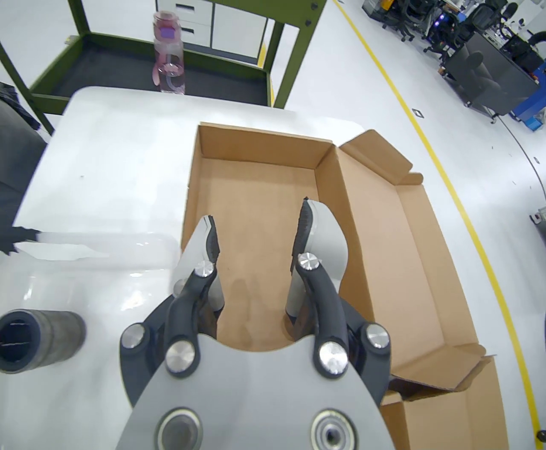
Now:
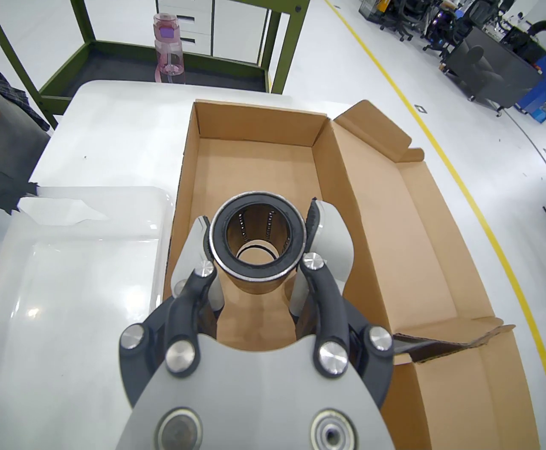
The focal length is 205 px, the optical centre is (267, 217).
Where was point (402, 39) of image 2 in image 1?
[403, 39]
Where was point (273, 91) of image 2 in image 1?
[276, 104]
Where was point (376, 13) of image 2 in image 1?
[379, 11]
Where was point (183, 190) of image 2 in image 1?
[187, 225]
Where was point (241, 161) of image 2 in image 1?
[244, 184]
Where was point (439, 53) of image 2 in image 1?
[439, 55]
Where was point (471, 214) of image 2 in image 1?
[461, 221]
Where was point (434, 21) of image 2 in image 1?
[436, 23]
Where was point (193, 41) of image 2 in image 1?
[192, 31]
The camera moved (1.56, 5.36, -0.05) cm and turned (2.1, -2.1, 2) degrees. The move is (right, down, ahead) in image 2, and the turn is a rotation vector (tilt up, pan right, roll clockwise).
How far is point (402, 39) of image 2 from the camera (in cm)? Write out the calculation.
Same point in image 1: (403, 39)
Lens distortion: too large to triangulate
Depth by eye ≈ 277.5 cm
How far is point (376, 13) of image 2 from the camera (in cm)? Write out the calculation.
Same point in image 1: (379, 11)
Lens distortion: too large to triangulate
Depth by eye ≈ 283.8 cm
